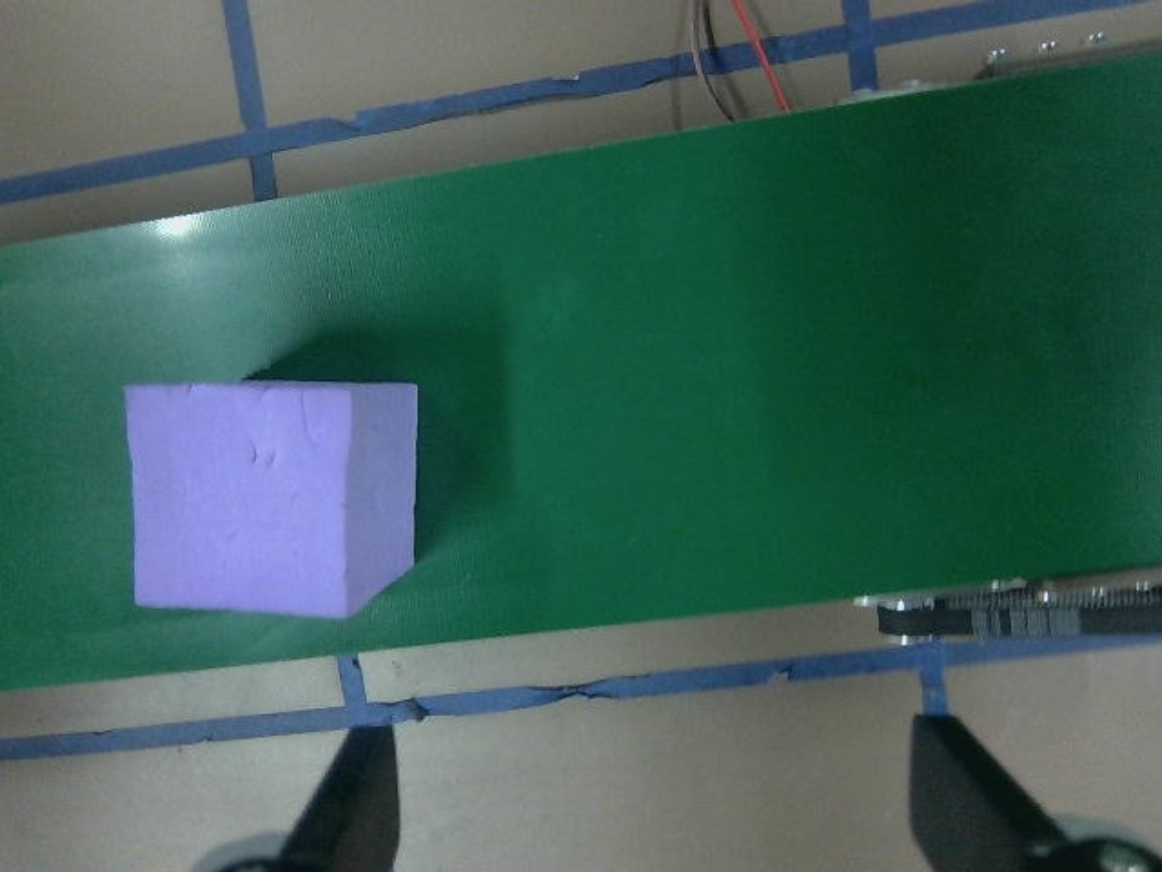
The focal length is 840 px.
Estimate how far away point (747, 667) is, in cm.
34.3
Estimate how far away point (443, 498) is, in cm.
26.9
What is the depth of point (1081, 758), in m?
0.335
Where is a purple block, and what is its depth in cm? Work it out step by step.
Location: (273, 485)
Edges: (133, 499), (413, 499)
Span in the image = 413 - 133 = 280 px
Actual span ≈ 7.7 cm
Distance = focal length × actual span / span in the image = 840 × 7.7 / 280 = 23.1 cm
